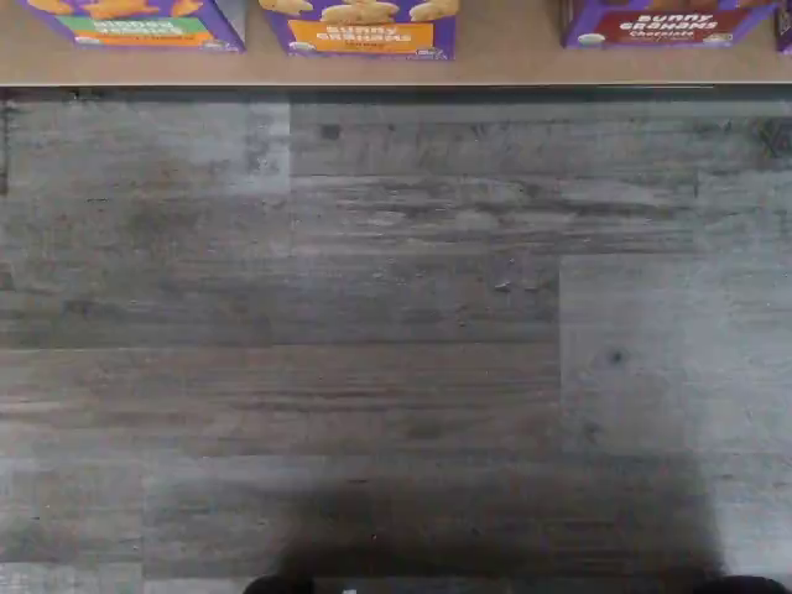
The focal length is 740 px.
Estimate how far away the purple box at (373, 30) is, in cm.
55.1
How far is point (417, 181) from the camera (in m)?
0.691
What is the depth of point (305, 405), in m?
0.692
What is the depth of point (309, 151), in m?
0.693
